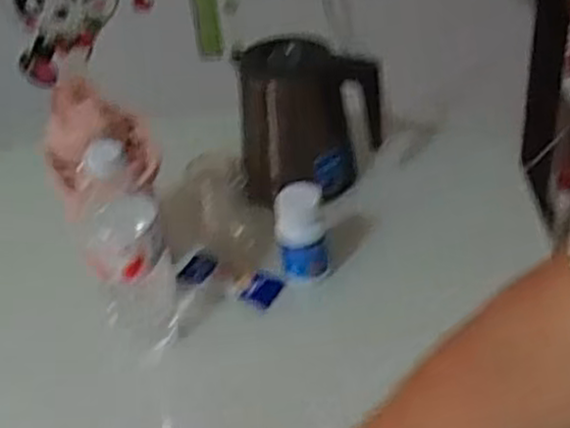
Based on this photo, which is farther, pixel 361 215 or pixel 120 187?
pixel 361 215

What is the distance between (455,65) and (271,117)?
950 millimetres

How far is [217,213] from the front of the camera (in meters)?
0.849

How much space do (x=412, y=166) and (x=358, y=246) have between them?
0.445ft

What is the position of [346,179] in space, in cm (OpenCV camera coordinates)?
(7.7, -4.3, 93.7)

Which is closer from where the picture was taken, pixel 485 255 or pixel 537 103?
pixel 485 255

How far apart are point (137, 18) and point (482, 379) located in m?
1.365

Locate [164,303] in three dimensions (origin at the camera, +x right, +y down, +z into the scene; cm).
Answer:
(-12.5, 9.3, 80.4)

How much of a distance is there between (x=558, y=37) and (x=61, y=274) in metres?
1.077

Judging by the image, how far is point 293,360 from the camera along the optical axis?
779mm

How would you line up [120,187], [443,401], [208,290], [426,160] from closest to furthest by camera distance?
1. [443,401]
2. [120,187]
3. [208,290]
4. [426,160]

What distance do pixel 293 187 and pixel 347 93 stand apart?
16.0 centimetres

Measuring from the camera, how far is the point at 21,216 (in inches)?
40.12

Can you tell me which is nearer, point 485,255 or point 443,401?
point 443,401

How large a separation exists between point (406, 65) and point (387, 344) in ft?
3.317

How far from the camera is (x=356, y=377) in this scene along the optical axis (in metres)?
0.767

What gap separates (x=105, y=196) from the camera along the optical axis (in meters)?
0.695

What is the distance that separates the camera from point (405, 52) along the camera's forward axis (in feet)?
5.380

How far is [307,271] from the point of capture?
808 mm

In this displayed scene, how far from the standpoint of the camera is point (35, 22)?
5.296 feet

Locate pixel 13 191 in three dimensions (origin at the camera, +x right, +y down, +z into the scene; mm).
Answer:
(-366, -30, 1051)

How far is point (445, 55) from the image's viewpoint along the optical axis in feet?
5.500

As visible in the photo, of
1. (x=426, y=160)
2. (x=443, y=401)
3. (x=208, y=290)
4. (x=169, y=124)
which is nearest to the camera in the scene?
(x=443, y=401)
